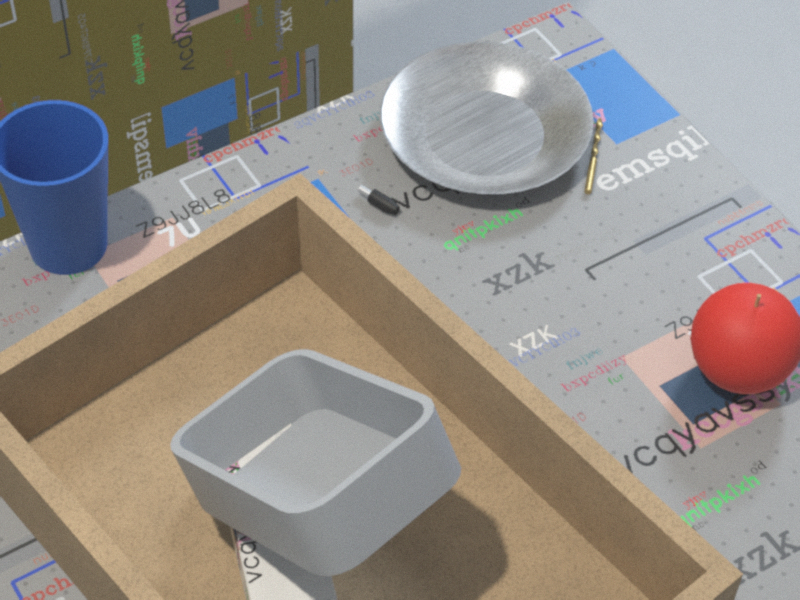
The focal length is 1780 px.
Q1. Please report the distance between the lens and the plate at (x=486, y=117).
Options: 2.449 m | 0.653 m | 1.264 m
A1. 1.264 m

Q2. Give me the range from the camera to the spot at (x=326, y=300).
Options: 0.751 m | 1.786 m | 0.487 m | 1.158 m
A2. 1.158 m

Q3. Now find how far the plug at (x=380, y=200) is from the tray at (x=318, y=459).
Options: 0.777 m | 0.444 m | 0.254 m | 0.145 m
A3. 0.254 m

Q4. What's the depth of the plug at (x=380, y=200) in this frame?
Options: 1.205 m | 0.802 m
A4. 1.205 m

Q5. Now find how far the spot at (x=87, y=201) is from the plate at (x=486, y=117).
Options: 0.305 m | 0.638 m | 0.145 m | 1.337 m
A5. 0.305 m

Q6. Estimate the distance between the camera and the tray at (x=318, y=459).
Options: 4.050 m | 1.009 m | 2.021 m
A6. 1.009 m

